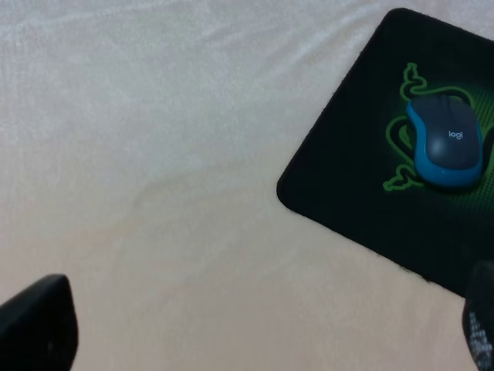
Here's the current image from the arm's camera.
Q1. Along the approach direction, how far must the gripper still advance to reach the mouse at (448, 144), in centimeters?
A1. 25.2 cm

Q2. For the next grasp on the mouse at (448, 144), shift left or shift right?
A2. right

